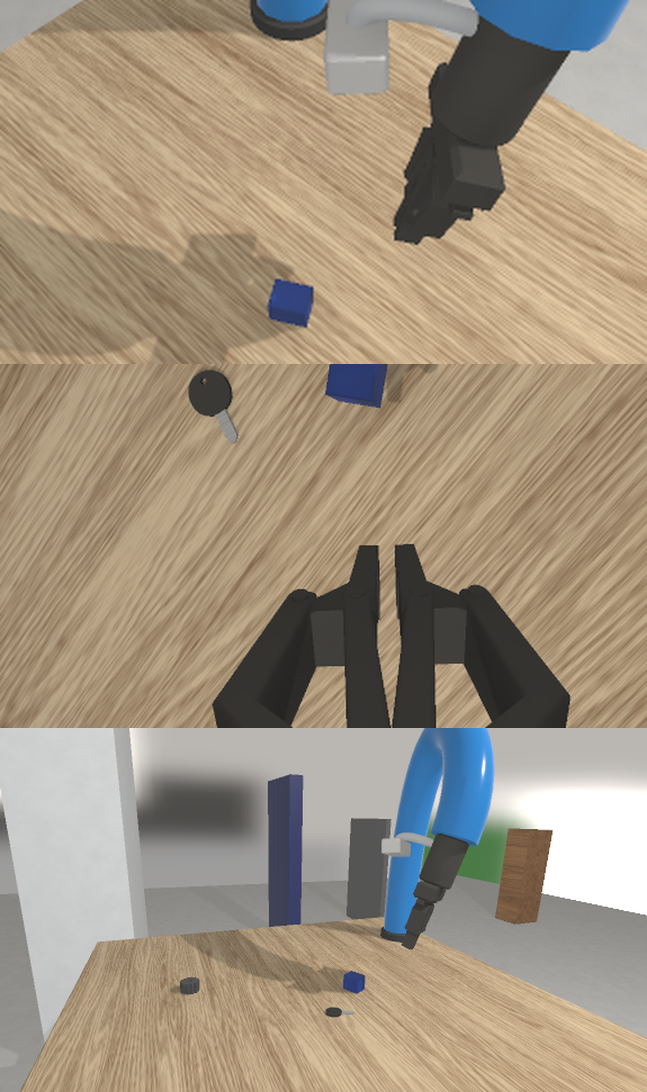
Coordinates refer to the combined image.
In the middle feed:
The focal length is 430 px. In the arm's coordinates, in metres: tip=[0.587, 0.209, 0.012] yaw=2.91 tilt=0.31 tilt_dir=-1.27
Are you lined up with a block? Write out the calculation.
Block: pixel (358, 369)
Spot straight below the gripper: (411, 527)
Error right in the image ≈ -0.021 m
Error up in the image ≈ 0.081 m
Image right, in the arm's axes = (cos(yaw), sin(yaw)) = (cos(2.91), sin(2.91)) = (-0.973, 0.230)
Image up, in the arm's axes = (-sin(yaw), cos(yaw)) = (-0.230, -0.973)
Move = error right * image right + error up * image up = -0.021 * (-0.973, 0.230) + 0.081 * (-0.230, -0.973) = (0.002, -0.084) m
Goal = tip + move = (0.587, 0.209) + (0.002, -0.084) = (0.589, 0.125) m
Length of the move = sqrt(0.002^2 + (-0.084)^2) = 0.084 m
Lined up (within 0.02 m)? 0.084 >= 0.02, so no
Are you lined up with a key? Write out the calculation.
Key: pixel (214, 399)
Spot straight below the gripper: (411, 527)
Error right in the image ≈ -0.111 m
Error up in the image ≈ 0.074 m
Image right, in the arm's axes = (cos(yaw), sin(yaw)) = (cos(2.91), sin(2.91)) = (-0.973, 0.230)
Image up, in the arm's axes = (-sin(yaw), cos(yaw)) = (-0.230, -0.973)
Move = error right * image right + error up * image up = -0.111 * (-0.973, 0.230) + 0.074 * (-0.230, -0.973) = (0.091, -0.098) m
Goal = tip + move = (0.587, 0.209) + (0.091, -0.098) = (0.678, 0.111) m
Length of the move = sqrt(0.091^2 + (-0.098)^2) = 0.134 m
Lined up (within 0.02 m)? 0.134 >= 0.02, so no
